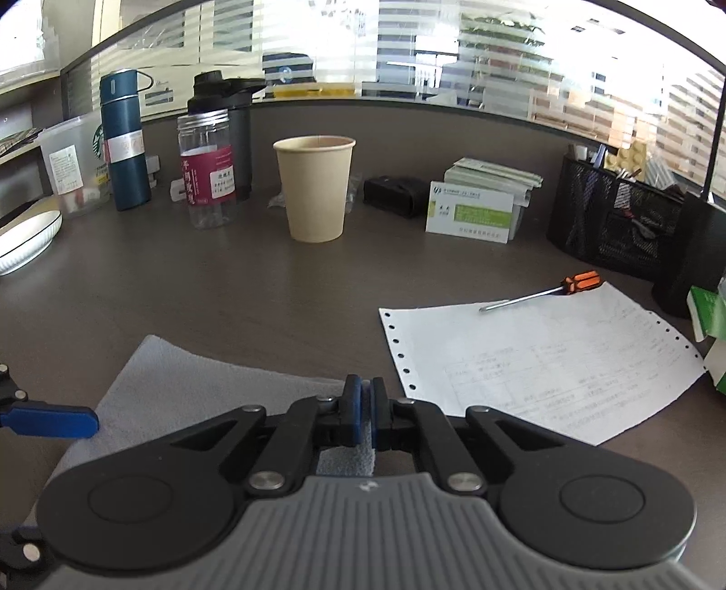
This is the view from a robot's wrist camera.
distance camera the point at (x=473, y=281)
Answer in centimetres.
Approximately 27.8 cm.
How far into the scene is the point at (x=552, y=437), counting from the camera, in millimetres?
Approximately 70 mm.
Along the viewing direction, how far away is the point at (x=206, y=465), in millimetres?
Approximately 57 mm.
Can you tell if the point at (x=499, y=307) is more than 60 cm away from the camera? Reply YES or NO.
NO.
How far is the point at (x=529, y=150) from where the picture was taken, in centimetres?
Approximately 36.1 cm.
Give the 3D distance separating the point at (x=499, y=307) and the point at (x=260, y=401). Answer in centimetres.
Approximately 18.2 cm.
